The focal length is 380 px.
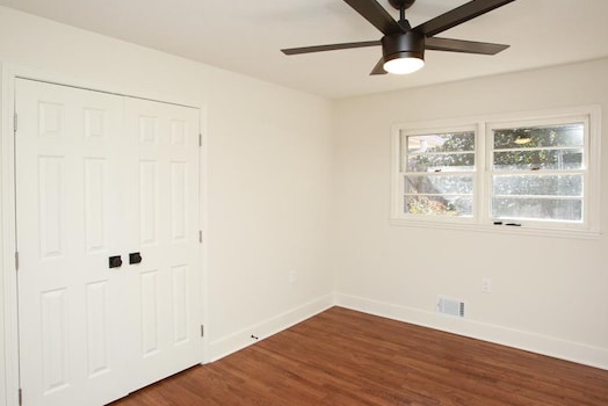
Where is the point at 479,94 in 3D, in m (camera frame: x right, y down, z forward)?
(1.69, -1.05, 3.66)

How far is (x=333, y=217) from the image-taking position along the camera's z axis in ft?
15.5

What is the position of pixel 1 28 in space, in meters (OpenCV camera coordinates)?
(-1.69, -0.98, 2.06)

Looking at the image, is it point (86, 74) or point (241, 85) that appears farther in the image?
point (241, 85)

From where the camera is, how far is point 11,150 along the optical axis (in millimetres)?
2118

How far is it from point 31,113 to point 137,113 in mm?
650

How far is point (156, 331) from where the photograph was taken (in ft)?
9.42

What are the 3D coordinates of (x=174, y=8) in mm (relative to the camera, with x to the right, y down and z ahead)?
(-743, -1116, 2127)

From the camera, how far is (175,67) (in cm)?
292

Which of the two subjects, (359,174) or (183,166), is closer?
(183,166)

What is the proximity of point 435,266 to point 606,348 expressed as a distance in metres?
1.46

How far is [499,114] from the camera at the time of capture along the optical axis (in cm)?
355

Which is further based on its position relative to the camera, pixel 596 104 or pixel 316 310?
pixel 316 310

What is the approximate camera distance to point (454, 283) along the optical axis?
12.8 ft

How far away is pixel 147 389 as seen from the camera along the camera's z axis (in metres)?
2.80

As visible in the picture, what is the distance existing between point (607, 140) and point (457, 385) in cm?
229

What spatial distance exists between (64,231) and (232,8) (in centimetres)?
171

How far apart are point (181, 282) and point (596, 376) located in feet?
11.0

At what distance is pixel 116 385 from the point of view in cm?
264

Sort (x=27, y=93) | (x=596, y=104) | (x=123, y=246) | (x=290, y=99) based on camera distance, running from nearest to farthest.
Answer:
(x=27, y=93) < (x=123, y=246) < (x=596, y=104) < (x=290, y=99)

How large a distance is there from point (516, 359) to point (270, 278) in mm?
2292

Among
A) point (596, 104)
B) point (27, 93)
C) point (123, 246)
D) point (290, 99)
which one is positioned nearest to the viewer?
point (27, 93)

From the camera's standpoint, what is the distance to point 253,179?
11.9ft
